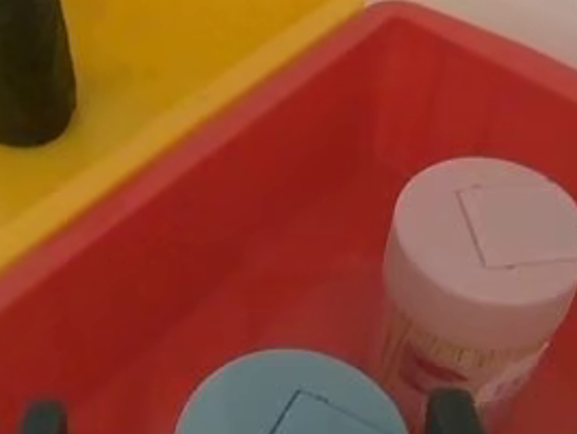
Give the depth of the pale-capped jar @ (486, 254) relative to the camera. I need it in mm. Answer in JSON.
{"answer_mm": 221}
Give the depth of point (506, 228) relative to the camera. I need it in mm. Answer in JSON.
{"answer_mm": 226}
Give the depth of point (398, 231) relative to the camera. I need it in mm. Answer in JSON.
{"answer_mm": 225}
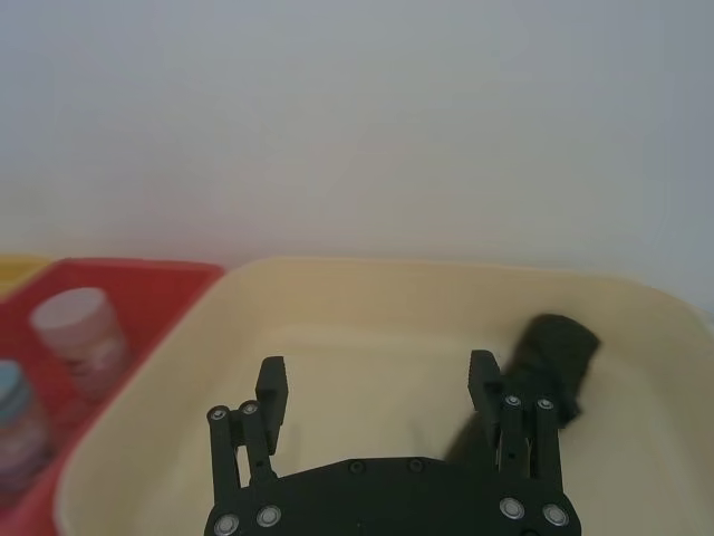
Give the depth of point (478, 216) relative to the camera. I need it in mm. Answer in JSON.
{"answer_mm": 386}
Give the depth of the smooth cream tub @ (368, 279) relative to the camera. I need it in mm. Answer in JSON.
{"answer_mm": 358}
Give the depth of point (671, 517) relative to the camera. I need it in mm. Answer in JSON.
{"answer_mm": 247}
